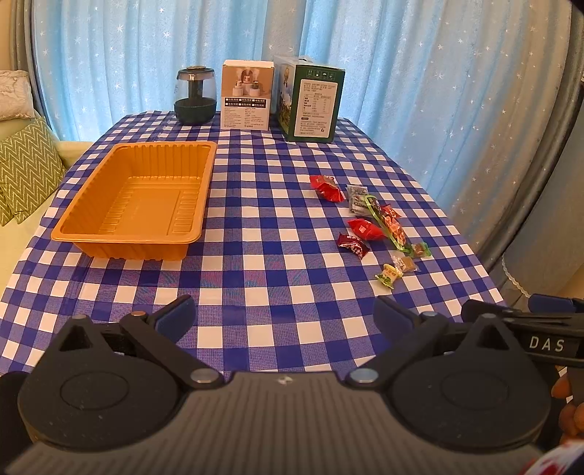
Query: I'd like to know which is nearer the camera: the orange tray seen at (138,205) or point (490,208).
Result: the orange tray seen at (138,205)
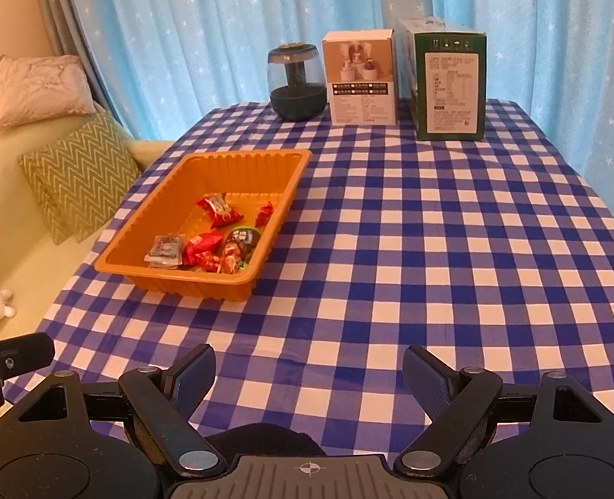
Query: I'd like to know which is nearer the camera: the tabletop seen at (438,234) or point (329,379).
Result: point (329,379)
